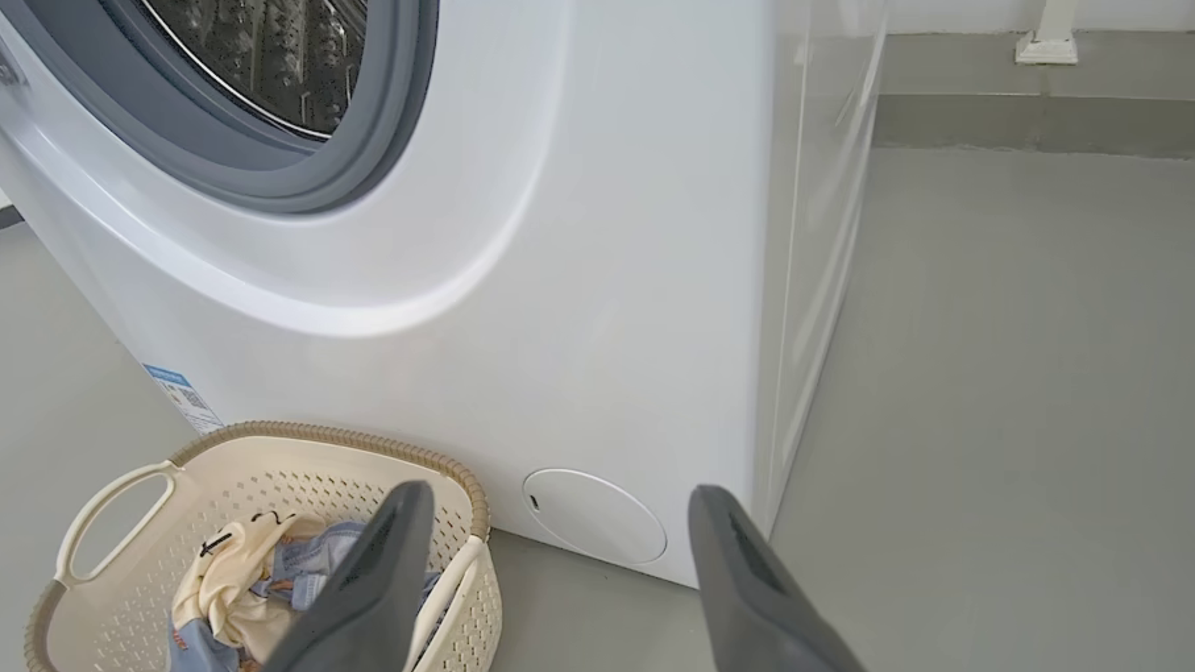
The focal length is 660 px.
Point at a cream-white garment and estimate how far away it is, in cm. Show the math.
Position in the image: (244, 618)
Edge pixels: (220, 641), (270, 513)
Apparent span = √((270 − 220)² + (641 − 513)²) = 137 px
Physical span ≈ 8.0 cm
Distance from the camera = focal length × physical span / apparent span = 660 × 8.0 / 137 = 38.5 cm
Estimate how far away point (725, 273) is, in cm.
25.5
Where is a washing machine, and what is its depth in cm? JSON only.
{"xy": [426, 168], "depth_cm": 30.8}
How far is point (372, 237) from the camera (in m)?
0.358
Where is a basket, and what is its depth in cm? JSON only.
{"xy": [326, 471], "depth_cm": 48.4}
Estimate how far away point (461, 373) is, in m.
0.378
